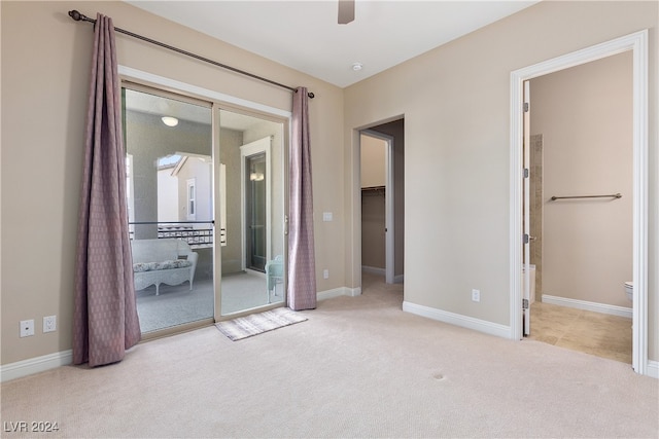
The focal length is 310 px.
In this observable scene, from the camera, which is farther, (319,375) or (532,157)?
(532,157)

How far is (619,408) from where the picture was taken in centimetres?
180

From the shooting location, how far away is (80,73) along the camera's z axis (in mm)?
2418

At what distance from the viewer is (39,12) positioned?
2.25 metres

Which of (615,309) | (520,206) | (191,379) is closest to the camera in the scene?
(191,379)

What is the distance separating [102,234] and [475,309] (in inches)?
131

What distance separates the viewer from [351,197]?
4.36m

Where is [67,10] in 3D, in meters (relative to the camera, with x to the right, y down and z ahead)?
(-1.98, -1.58, 2.35)

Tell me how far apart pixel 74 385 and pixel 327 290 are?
8.99 ft

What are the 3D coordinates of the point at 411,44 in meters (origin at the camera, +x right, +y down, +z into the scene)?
(0.86, -1.83, 3.25)

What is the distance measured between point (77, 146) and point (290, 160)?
2.03 m

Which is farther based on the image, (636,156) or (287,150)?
(287,150)

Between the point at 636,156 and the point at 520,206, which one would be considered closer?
the point at 636,156

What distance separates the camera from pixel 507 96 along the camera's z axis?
2814 millimetres

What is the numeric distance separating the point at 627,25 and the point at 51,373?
15.8ft

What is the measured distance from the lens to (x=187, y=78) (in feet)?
9.81

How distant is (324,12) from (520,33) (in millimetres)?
1726

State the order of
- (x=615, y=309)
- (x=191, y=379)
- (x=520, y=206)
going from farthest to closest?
1. (x=615, y=309)
2. (x=520, y=206)
3. (x=191, y=379)

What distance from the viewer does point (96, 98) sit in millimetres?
2359

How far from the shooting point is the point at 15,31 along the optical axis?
2.16m

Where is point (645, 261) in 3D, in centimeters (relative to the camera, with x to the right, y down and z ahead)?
(218, 29, 215)

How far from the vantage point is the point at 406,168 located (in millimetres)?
3625

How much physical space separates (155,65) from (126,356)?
250cm
